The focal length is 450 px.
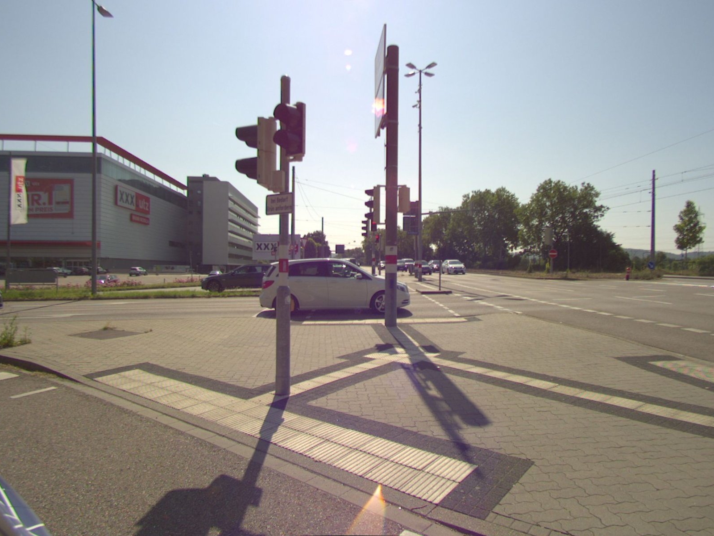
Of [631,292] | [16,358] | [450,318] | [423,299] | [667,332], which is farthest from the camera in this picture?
[631,292]

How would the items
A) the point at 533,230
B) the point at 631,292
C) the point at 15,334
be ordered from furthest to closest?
the point at 533,230 > the point at 631,292 > the point at 15,334

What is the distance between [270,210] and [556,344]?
5046 millimetres

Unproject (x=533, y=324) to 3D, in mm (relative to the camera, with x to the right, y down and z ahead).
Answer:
(3697, 1163, 9395)

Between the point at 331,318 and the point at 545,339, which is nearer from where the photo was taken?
the point at 545,339

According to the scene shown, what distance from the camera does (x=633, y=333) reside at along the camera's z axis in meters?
8.29

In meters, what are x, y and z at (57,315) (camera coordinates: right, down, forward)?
(-8.50, 1.32, 12.53)

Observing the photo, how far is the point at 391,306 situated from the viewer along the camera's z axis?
41.5ft

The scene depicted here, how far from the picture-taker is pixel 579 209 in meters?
69.8

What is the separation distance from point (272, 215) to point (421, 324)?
6.01 meters

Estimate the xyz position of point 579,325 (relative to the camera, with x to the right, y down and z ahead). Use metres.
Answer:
(4.63, 1.16, 9.33)

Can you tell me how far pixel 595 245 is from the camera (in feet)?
215

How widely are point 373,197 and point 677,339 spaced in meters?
6.25

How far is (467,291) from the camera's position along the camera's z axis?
65.3 ft

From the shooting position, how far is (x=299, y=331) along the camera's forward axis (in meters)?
9.21

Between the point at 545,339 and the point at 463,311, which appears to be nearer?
the point at 545,339

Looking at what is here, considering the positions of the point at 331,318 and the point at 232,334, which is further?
the point at 331,318

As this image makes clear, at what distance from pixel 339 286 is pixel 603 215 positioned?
69938 millimetres

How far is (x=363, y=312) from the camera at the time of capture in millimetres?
12311

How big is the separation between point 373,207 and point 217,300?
8989mm

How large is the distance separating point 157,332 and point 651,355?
8.53 m

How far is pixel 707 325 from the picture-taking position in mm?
9089

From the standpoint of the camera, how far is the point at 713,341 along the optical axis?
24.6 feet
